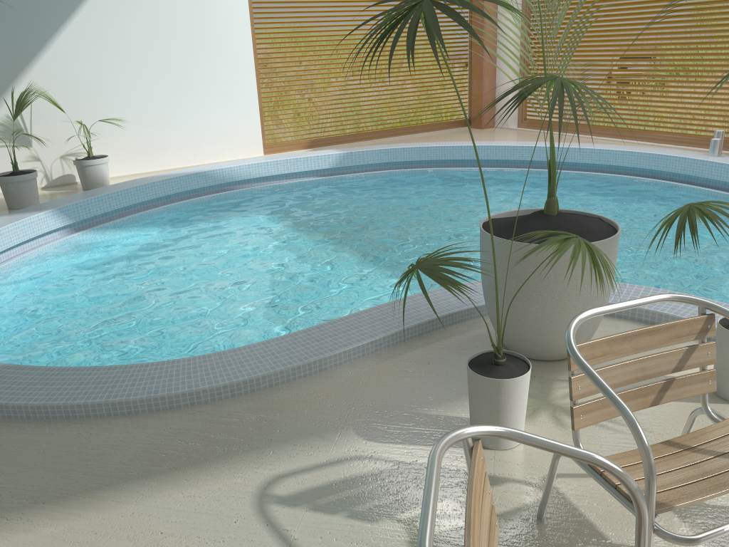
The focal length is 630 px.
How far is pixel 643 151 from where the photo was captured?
25.9 ft

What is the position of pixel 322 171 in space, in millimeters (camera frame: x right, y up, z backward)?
(-607, 1464, -9050)

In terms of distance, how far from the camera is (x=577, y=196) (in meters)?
7.26

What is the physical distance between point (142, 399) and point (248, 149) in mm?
6842

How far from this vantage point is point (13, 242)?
5985 mm

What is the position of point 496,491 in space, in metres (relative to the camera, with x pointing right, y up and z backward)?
(0.47, -0.78, -2.25)

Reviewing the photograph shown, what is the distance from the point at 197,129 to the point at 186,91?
0.52 meters

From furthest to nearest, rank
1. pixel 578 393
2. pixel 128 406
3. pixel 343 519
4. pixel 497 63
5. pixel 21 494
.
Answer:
pixel 497 63, pixel 128 406, pixel 21 494, pixel 343 519, pixel 578 393

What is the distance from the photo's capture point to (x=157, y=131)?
8459 mm

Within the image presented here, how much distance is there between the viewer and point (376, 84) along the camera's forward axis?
1613cm

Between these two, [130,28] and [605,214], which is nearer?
[605,214]

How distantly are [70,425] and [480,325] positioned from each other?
213 cm

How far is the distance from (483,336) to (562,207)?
3892mm

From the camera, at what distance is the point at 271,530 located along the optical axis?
83.5 inches

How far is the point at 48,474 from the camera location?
2.46 metres

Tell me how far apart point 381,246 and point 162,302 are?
2.04 m

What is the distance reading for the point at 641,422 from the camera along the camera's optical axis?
260 cm

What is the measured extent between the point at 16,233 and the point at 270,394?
431 cm

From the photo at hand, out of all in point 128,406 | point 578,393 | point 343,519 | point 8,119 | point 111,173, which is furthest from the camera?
point 111,173

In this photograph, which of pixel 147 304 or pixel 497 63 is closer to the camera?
pixel 147 304

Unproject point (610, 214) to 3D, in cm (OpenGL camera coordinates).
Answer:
(253, 60, -650)

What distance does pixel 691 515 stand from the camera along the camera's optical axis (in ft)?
6.87

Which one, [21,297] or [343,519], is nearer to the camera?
[343,519]
